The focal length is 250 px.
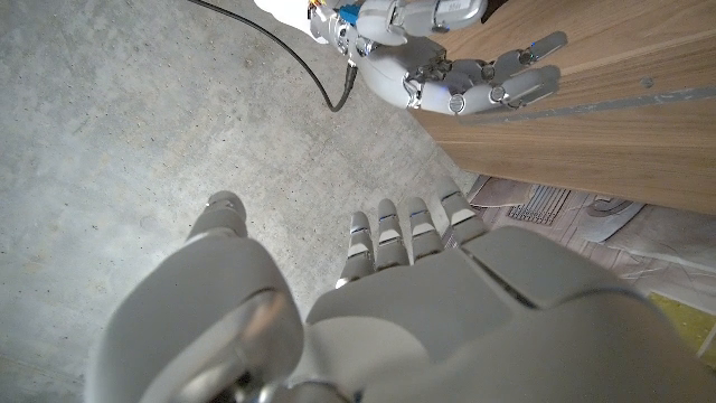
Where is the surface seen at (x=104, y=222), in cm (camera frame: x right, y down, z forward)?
(-75.1, 3.9, 75.3)

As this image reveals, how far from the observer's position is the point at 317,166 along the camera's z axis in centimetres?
87.9

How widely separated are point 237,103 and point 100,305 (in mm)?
734

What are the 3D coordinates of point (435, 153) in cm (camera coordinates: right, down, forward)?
(32.7, -19.6, 98.1)

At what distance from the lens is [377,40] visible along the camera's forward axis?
225 millimetres

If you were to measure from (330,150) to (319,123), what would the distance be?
3.57 inches

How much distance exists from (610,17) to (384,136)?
63.9 centimetres

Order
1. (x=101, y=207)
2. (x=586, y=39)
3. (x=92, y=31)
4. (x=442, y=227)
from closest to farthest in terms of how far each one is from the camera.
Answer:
(x=586, y=39)
(x=92, y=31)
(x=101, y=207)
(x=442, y=227)

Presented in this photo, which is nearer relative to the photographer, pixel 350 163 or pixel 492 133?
pixel 492 133

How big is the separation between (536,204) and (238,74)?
3.149 ft

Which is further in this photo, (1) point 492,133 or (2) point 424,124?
(2) point 424,124

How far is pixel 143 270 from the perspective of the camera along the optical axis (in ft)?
2.645

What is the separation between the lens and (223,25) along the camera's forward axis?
2.396 feet

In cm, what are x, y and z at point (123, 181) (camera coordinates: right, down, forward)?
(-68.6, -7.2, 74.5)

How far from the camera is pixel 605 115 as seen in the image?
1.371 feet

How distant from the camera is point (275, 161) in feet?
2.762

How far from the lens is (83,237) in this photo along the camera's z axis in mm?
746

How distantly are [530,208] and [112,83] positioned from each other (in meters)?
1.236

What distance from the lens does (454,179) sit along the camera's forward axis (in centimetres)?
103.0

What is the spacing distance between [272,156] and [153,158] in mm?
343

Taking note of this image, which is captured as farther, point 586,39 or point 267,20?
point 267,20

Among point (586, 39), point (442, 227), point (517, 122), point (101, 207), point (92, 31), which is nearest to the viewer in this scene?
point (586, 39)

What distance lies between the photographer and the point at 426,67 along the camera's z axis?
0.239 meters
